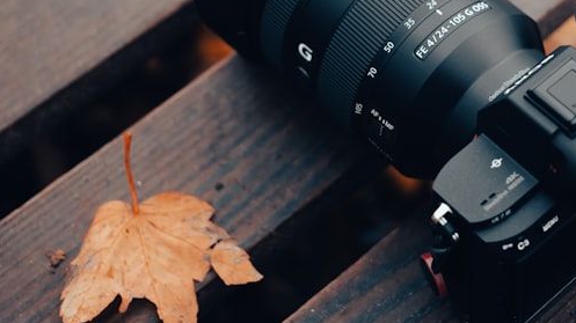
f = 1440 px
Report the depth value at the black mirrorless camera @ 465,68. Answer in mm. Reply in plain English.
In camera coordinates, the black mirrorless camera @ 465,68 has a depth of 523 mm.

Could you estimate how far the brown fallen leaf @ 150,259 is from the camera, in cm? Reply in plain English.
The brown fallen leaf @ 150,259 is at a depth of 54.3 cm.

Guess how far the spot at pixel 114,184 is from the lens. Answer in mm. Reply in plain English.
Seen from the camera, the spot at pixel 114,184 lies at a depth of 570 mm.

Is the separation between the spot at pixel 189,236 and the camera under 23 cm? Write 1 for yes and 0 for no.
0

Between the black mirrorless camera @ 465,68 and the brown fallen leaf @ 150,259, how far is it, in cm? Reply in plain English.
Measured point to point, the brown fallen leaf @ 150,259 and the black mirrorless camera @ 465,68 are 14.0 cm apart.

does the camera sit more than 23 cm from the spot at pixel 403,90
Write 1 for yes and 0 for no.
1

